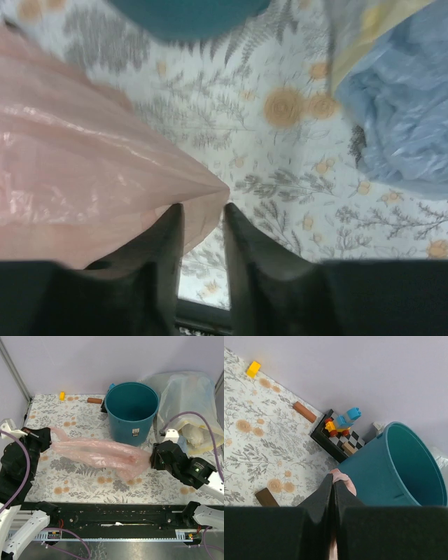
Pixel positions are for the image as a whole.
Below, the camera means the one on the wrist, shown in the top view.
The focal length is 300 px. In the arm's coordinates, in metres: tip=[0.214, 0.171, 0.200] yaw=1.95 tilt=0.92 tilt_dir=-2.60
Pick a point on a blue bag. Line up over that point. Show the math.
Blue bag: at (416, 119)
Spot straight below the gripper: (243, 192)
Gap right in the picture: about 0.140 m
Gap up in the picture: about 0.058 m
Picture right, in the arm's axes = (cos(yaw), sin(yaw)) = (cos(1.95), sin(1.95)) = (-0.370, 0.929)
Picture up, in the arm's axes = (-sin(yaw), cos(yaw)) = (-0.929, -0.370)
Move = gap right * picture right + gap up * picture up = 0.140 * (-0.370, 0.929) + 0.058 * (-0.929, -0.370) = (-0.106, 0.109) m
New position = tip + move = (0.214, 0.171) + (-0.106, 0.109) = (0.108, 0.280) m
Length of the move = sqrt((-0.106)^2 + 0.109^2) = 0.152 m
Lined up before the move (within 0.02 m)? 0.152 >= 0.02, so no
